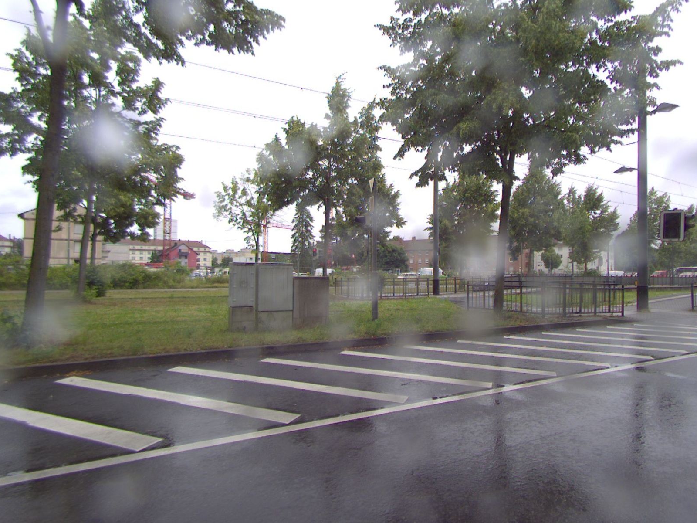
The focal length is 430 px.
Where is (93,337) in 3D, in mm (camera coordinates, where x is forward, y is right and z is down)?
(7862, -4579, 1316)

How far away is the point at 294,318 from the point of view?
366 inches

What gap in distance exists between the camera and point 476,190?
39006mm

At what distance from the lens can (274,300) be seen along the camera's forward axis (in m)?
9.15

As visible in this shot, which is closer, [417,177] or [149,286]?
[417,177]

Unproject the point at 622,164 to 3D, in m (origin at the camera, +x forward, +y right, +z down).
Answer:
(15.15, 9.88, -3.36)

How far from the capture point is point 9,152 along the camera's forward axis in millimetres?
14977

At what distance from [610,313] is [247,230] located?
24605mm

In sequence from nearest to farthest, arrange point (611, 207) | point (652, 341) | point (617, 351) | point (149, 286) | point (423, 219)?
point (617, 351), point (652, 341), point (149, 286), point (423, 219), point (611, 207)

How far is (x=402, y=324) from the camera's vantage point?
8.86 meters

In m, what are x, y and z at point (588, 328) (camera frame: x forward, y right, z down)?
(9.90, 5.66, 1.52)

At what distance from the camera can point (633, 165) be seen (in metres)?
14.7

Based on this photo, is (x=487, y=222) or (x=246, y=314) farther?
(x=487, y=222)

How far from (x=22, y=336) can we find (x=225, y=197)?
25.3 metres

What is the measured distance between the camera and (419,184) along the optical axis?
1024 cm

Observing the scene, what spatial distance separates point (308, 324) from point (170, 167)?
33.7 feet

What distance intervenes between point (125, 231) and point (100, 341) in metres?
23.2

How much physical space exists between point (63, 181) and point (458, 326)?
86.9 ft

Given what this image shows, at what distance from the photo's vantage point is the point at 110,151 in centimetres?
1762

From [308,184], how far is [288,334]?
1550 cm

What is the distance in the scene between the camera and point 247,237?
105 feet

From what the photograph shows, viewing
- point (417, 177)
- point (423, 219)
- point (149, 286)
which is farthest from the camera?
point (423, 219)

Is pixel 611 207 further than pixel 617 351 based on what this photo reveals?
Yes
